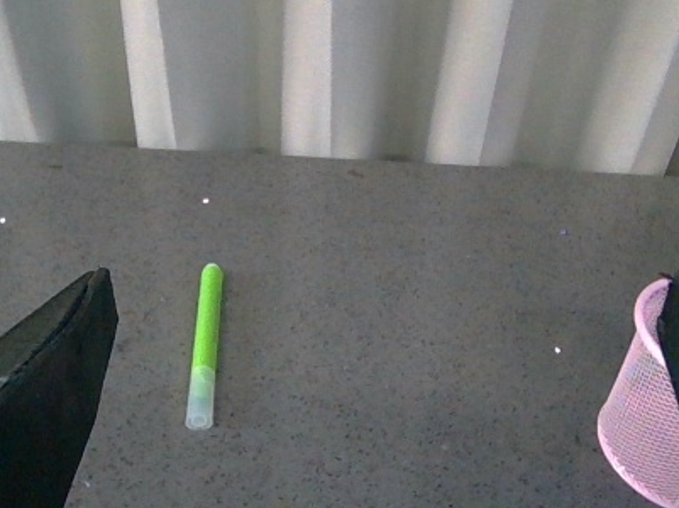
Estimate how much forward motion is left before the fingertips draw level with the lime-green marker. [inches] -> about 9.5in
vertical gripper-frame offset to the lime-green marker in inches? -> down: 10.2in
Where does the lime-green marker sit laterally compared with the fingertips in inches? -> left: 3.3in
